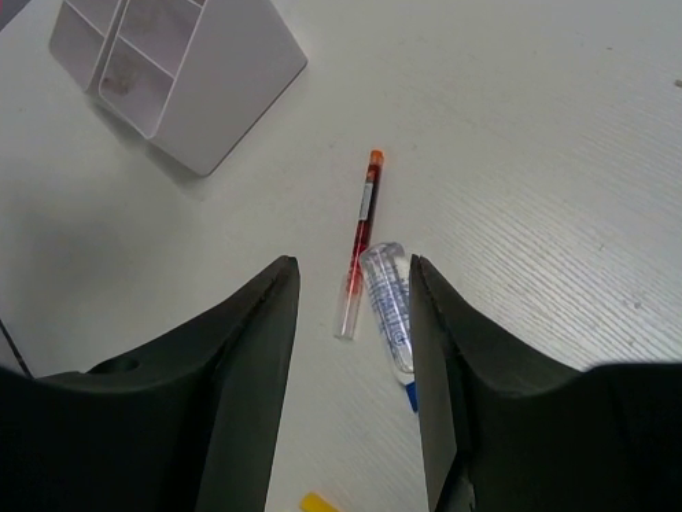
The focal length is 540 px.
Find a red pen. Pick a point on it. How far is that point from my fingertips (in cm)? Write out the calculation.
Where the fingertips would meet: at (353, 270), depth ~ 14.9 cm
Red pen: at (346, 319), depth ~ 37.2 cm
Forward = object depth - fingertip depth = 37.2 - 14.9 = 22.3 cm
Right of the fingertips ~ -1.4 cm
Down from the fingertips ~ 5.9 cm
Straight-line distance = sqrt(forward**2 + right**2 + down**2) = sqrt(22.3**2 + (-1.4)**2 + 5.9**2) = 23.1 cm
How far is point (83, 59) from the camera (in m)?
0.499
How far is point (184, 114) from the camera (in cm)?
41.3
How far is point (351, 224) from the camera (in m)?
0.402
